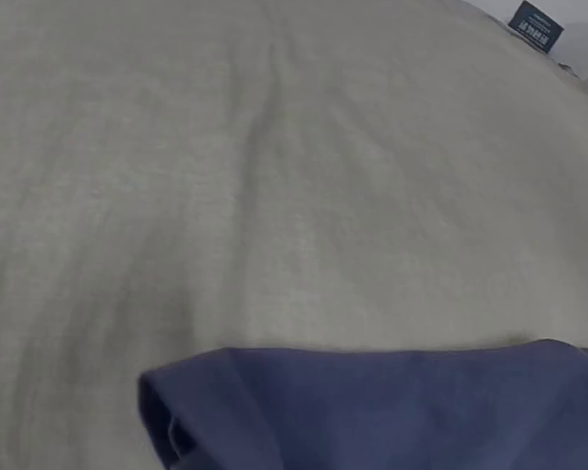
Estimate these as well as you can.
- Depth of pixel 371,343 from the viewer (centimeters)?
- 15.5cm
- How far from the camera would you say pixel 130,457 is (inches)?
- 3.9in
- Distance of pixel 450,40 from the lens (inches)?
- 19.8in
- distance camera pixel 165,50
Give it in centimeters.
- 23.4cm
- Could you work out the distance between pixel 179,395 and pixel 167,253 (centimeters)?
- 5.7cm
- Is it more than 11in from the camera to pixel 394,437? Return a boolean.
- false
